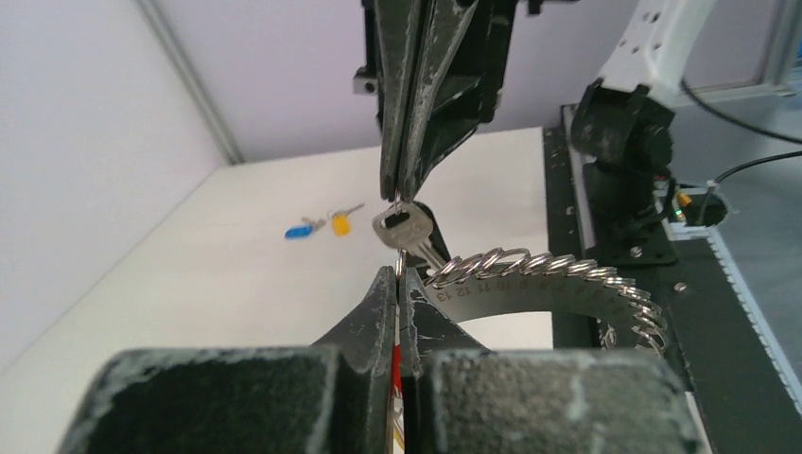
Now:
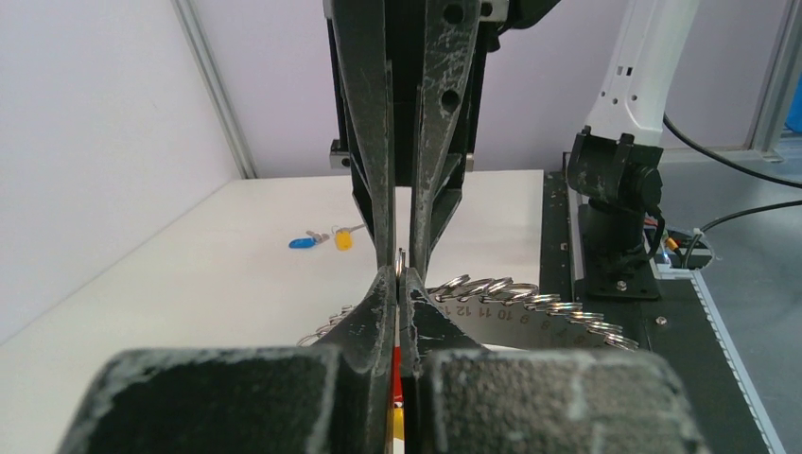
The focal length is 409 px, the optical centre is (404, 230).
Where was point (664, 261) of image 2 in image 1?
[678, 219]
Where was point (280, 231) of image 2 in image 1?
[274, 219]
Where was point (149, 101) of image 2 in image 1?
[117, 94]
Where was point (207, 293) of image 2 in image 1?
[207, 294]
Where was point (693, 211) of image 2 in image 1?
[705, 162]
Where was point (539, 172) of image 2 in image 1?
[538, 130]
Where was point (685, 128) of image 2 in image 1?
[689, 68]
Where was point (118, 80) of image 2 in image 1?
[79, 75]
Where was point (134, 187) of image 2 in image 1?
[116, 188]
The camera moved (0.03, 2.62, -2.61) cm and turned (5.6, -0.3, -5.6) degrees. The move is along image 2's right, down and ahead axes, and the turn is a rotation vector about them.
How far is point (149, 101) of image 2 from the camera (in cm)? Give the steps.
In image 1: (117, 94)
Lens distortion: small
With the camera's turn undone = (117, 94) rotated by (-5.6, 0.3, 5.6) degrees = (141, 111)
Disparity in y = 111 − 101 = 10 px
Pixels from centre = 111 − 230 = -119 px
Depth = (focal length × move down − pixels from centre × move ahead) ÷ disparity = (409 × 2.62 − (-119) × (-2.61)) ÷ 10 = (1071.58 − 310.59) ÷ 10 = 760.99 ÷ 10 = 76.1 cm
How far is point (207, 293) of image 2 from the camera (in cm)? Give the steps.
In image 1: (207, 294)
Lens distortion: small
With the camera's turn undone = (207, 294) rotated by (-5.6, 0.3, 5.6) degrees = (199, 315)
Disparity in y = 315 − 293 = 22 px
Pixels from centre = 315 − 230 = 85 px
Depth = (focal length × move down − pixels from centre × move ahead) ÷ disparity = (409 × 2.62 − 85 × (-2.61)) ÷ 22 = (1071.58 − (-221.85)) ÷ 22 = 1293.43 ÷ 22 = 58.8 cm
